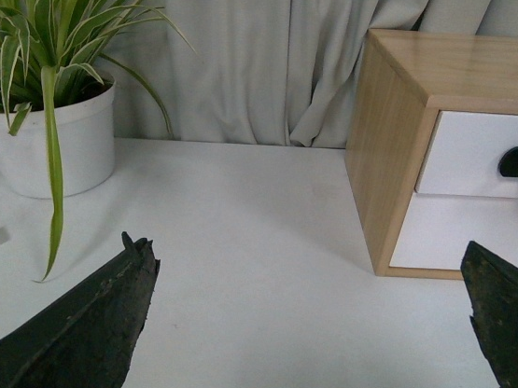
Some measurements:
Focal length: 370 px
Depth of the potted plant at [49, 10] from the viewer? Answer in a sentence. Judging by eye, the potted plant at [49, 10] is 368 mm from the camera.
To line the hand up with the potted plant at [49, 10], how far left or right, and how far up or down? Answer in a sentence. Lining up the fingers on the potted plant at [49, 10] means moving them 230 mm to the left and 32 mm up.
